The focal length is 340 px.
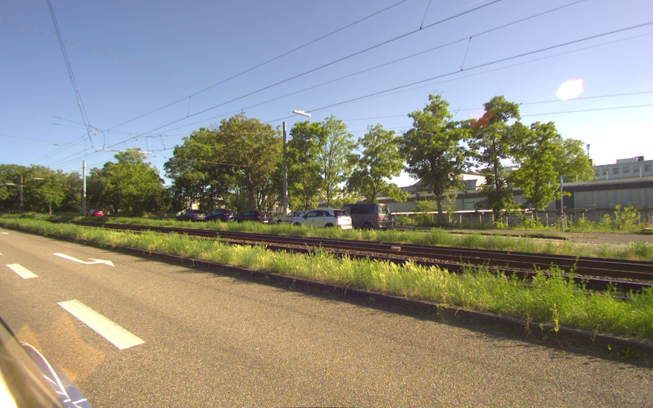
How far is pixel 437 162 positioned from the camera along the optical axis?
2455 cm

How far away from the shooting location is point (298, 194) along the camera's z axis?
44.0 meters

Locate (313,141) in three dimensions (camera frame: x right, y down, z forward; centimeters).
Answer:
(-84, -614, 3517)

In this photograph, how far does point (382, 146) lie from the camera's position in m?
37.9

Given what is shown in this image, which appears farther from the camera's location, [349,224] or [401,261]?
[349,224]

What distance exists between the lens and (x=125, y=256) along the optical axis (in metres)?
10.8

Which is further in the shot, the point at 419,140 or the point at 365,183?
the point at 365,183

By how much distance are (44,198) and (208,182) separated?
51.0 metres

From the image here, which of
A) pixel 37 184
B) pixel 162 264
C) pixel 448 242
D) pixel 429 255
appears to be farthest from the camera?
pixel 37 184

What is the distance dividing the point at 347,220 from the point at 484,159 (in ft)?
44.9

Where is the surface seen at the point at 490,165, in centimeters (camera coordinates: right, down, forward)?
(1356, -296, 2726)

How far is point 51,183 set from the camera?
79.3m

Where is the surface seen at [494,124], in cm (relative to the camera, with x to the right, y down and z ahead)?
(1397, -615, 2733)

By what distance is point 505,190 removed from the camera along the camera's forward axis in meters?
25.8

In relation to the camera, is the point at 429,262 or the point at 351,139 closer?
the point at 429,262

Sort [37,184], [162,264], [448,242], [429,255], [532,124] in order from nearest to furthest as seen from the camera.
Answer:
[162,264] < [429,255] < [448,242] < [532,124] < [37,184]

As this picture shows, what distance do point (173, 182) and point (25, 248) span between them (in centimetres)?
4573

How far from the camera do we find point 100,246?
13.1 meters

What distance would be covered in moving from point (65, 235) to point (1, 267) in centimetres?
943

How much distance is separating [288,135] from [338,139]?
552 centimetres

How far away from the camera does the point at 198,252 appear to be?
357 inches

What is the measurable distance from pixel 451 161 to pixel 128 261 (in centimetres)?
2202

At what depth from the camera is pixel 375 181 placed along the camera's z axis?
114 feet
